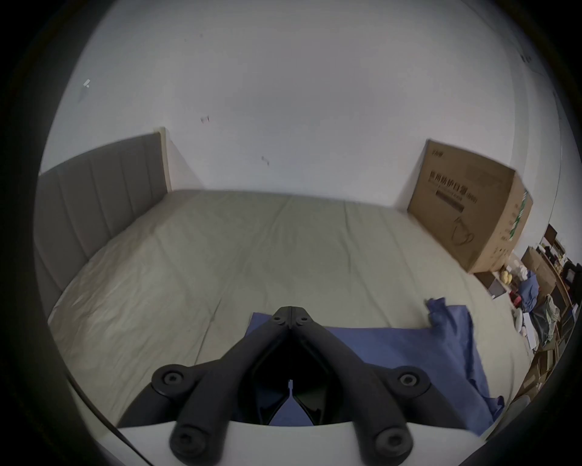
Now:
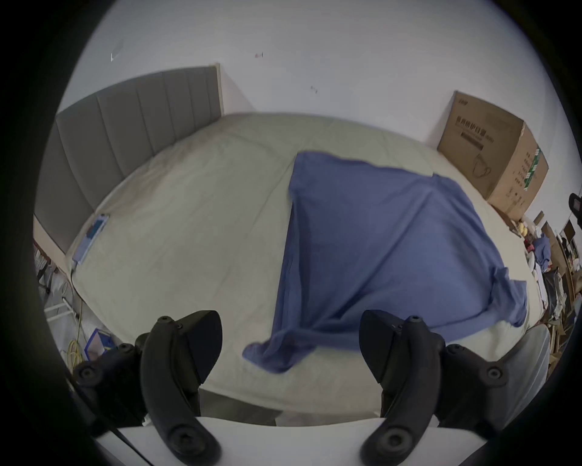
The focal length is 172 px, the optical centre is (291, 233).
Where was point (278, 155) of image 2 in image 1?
[196, 307]
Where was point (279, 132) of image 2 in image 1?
[210, 241]
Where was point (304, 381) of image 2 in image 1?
out of view
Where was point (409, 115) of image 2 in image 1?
[376, 179]
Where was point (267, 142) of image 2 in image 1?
[189, 271]
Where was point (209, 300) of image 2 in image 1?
out of view
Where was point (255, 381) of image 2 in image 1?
out of view
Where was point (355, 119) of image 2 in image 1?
[314, 192]
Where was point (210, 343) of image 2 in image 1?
on the gripper
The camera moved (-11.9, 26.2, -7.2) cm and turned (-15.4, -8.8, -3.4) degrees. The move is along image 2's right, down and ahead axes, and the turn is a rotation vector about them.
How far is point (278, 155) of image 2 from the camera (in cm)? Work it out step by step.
Same point in image 1: (196, 307)
Lens distortion: too large to triangulate
Depth: about 43.1 cm
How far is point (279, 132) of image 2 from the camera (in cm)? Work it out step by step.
Same point in image 1: (210, 241)
Lens distortion: too large to triangulate
Depth: about 58.1 cm
